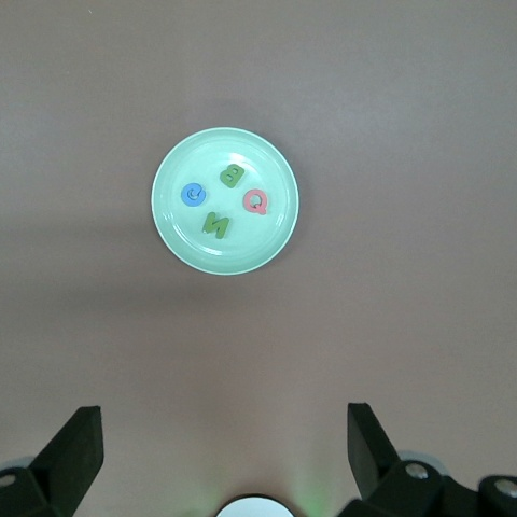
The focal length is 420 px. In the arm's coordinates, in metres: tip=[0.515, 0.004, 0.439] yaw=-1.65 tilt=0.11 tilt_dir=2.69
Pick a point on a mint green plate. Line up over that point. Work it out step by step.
Mint green plate: pixel (224, 191)
Spot straight below the gripper: (254, 234)
Error right in the image ≈ -0.040 m
Error up in the image ≈ 0.061 m
Image right, in the arm's axes = (cos(yaw), sin(yaw)) = (cos(-1.65), sin(-1.65)) = (-0.079, -0.997)
Image up, in the arm's axes = (-sin(yaw), cos(yaw)) = (0.997, -0.079)
Move = error right × image right + error up × image up = -0.040 × (-0.079, -0.997) + 0.061 × (0.997, -0.079) = (0.064, 0.035) m
New position = tip + move = (0.515, 0.004) + (0.064, 0.035) = (0.579, 0.039) m
Length of the move = √(0.064² + 0.035²) = 0.073 m
Lined up before the move (within 0.02 m)? 0.073 ≥ 0.02, so no
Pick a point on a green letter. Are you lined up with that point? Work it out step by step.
Green letter: pixel (212, 225)
Spot straight below the gripper: (254, 234)
Error right in the image ≈ -0.057 m
Error up in the image ≈ 0.014 m
Image right, in the arm's axes = (cos(yaw), sin(yaw)) = (cos(-1.65), sin(-1.65)) = (-0.079, -0.997)
Image up, in the arm's axes = (-sin(yaw), cos(yaw)) = (0.997, -0.079)
Move = error right × image right + error up × image up = -0.057 × (-0.079, -0.997) + 0.014 × (0.997, -0.079) = (0.018, 0.056) m
New position = tip + move = (0.515, 0.004) + (0.018, 0.056) = (0.533, 0.060) m
Length of the move = √(0.018² + 0.056²) = 0.059 m
Lined up (within 0.02 m)? 0.059 ≥ 0.02, so no
